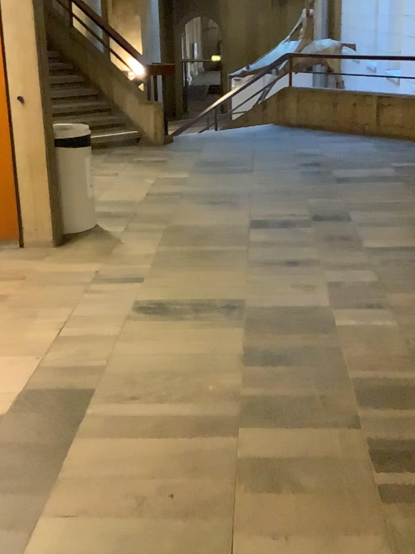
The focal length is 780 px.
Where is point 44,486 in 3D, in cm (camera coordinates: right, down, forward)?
(-53, 68, 261)

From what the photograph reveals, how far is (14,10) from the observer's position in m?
4.77

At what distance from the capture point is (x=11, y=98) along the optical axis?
4.89 meters

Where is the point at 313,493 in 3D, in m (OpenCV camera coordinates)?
(0.34, 0.68, 2.52)

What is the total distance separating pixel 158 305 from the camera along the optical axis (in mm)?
4119

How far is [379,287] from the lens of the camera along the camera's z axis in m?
4.30

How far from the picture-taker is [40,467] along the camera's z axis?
8.90 ft

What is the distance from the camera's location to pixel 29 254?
4.99 m

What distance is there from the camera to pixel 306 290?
4.27 meters

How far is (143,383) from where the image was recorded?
3302 mm

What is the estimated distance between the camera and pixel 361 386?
321 cm

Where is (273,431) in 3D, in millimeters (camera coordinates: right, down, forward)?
(239, 560, 2898)

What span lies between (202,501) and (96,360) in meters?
1.17
